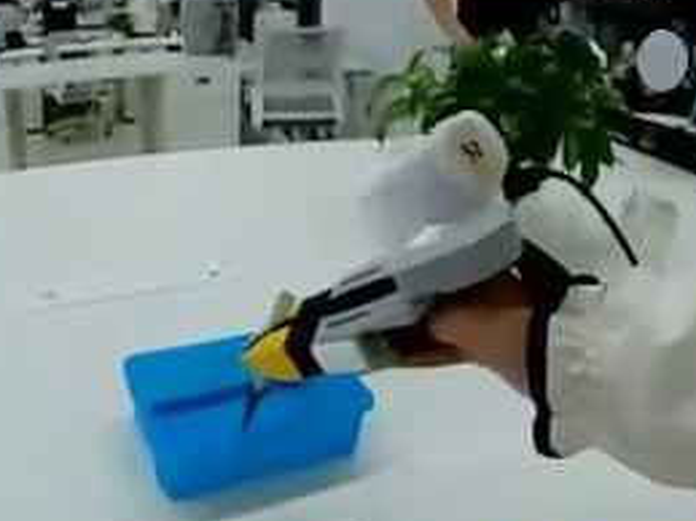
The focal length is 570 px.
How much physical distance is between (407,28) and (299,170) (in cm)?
242.4

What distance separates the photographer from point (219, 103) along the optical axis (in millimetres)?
2777

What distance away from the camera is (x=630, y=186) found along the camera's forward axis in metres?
1.291

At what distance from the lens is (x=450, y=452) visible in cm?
44.1

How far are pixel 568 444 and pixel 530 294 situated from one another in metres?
0.082

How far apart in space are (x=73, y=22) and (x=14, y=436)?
562.9 centimetres

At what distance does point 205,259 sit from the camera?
2.330ft

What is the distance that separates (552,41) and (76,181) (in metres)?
0.837

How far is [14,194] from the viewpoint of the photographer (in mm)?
872

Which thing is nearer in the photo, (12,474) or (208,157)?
(12,474)

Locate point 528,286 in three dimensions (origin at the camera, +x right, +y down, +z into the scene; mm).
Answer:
(95, 13, 289)

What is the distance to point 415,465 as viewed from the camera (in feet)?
1.389

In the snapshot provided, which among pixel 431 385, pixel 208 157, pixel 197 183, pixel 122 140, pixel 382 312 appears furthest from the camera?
pixel 122 140

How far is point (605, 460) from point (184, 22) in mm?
3523

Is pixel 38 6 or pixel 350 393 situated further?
pixel 38 6

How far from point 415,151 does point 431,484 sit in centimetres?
26.7

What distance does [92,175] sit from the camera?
38.76 inches

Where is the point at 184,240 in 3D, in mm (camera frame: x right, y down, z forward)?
(-224, -28, 758)

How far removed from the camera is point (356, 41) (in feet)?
12.011

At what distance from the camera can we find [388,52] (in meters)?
3.357

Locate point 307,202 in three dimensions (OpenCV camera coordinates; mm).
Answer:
(-65, -95, 940)

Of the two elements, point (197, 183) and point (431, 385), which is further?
point (197, 183)

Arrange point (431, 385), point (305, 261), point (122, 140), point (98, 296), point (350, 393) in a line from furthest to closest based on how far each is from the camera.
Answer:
1. point (122, 140)
2. point (305, 261)
3. point (98, 296)
4. point (431, 385)
5. point (350, 393)
